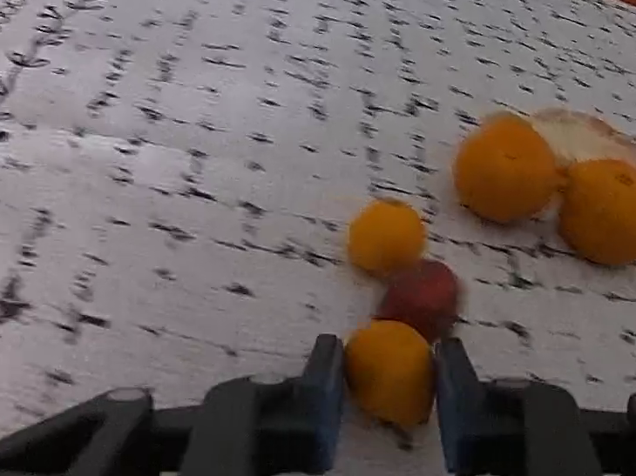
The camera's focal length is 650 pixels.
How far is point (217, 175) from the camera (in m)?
0.221
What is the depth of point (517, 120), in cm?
24.5
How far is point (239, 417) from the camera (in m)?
0.087
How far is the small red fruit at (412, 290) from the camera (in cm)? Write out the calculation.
True span ≈ 2.2 cm
Endpoints: (387, 279), (459, 313)
Span in pixels = sqrt((459 - 387)^2 + (313 - 279)^2) = 80 px
Depth = focal length * true span / span in pixels = 650 * 2.2 / 80 = 17.9 cm
